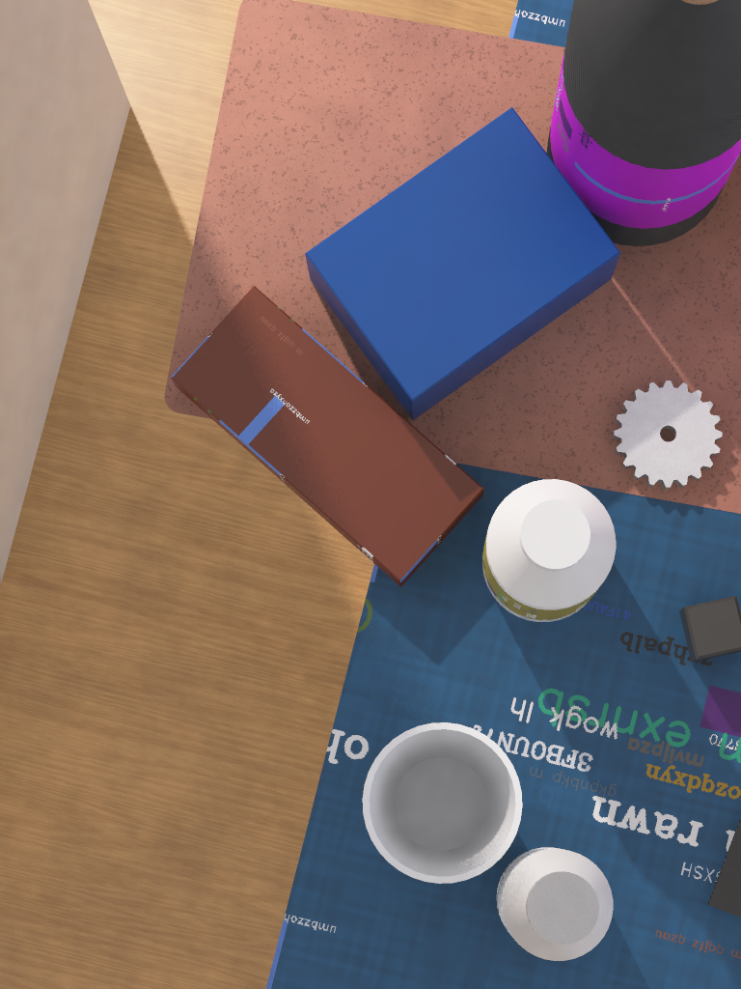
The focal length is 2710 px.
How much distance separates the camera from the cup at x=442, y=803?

4 ft

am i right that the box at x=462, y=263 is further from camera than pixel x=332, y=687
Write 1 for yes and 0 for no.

0

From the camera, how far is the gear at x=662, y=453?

4 ft

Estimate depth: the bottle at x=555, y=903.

4 ft

